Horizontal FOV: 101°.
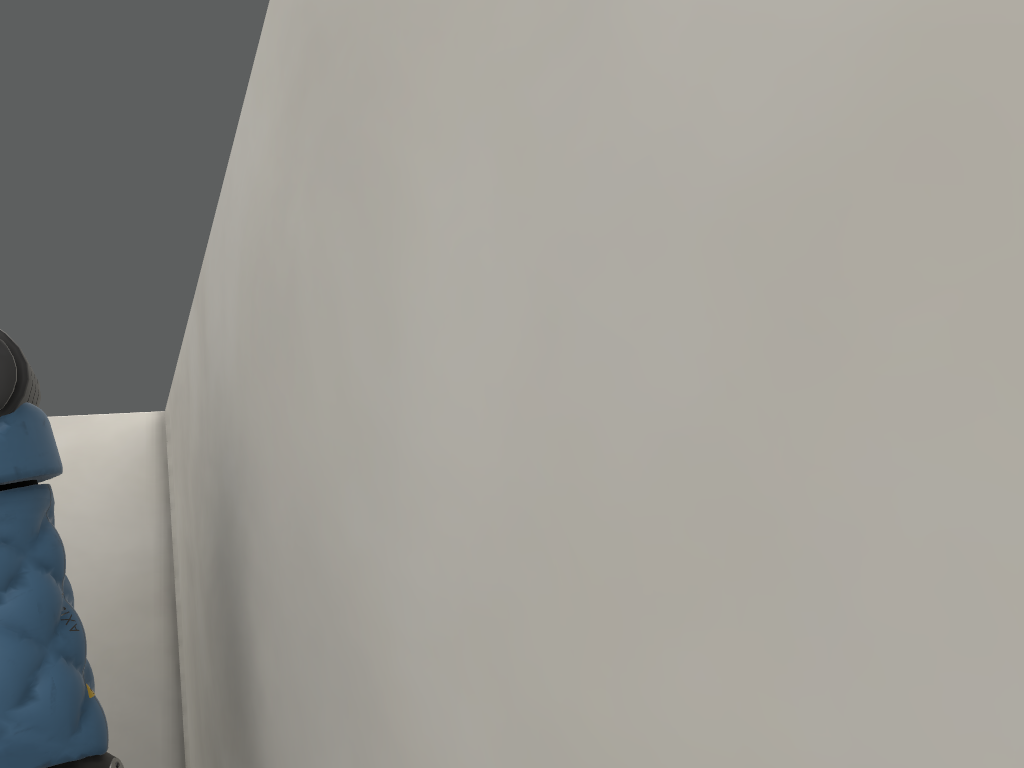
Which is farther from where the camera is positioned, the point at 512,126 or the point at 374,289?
the point at 374,289

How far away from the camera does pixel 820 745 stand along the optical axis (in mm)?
84

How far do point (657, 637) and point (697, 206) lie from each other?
10.8cm

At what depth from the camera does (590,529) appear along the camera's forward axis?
0.124 meters

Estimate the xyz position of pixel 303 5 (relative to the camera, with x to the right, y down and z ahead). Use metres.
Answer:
(-0.144, -0.261, 0.291)

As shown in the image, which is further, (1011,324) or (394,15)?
(394,15)

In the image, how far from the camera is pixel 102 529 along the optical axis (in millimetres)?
937

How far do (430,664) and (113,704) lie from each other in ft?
3.767

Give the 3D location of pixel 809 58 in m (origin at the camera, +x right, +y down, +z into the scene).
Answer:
(0.059, -0.064, 0.084)

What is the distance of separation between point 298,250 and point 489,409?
0.237 metres

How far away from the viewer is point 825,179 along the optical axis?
0.269ft

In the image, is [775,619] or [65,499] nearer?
[775,619]

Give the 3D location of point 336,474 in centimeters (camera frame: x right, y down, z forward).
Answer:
(-10.9, 5.6, 26.3)

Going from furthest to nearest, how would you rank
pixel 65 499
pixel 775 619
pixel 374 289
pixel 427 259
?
1. pixel 65 499
2. pixel 374 289
3. pixel 427 259
4. pixel 775 619

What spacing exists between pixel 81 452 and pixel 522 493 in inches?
50.41

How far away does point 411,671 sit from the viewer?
201 millimetres

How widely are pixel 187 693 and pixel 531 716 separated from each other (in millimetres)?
1082

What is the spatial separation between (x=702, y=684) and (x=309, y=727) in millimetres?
336

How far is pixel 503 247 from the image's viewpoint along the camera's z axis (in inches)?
5.87

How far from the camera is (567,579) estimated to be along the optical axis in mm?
131

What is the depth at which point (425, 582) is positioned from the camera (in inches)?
7.49

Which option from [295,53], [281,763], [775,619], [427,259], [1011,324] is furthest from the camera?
[281,763]

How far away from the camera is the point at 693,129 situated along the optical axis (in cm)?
10.0
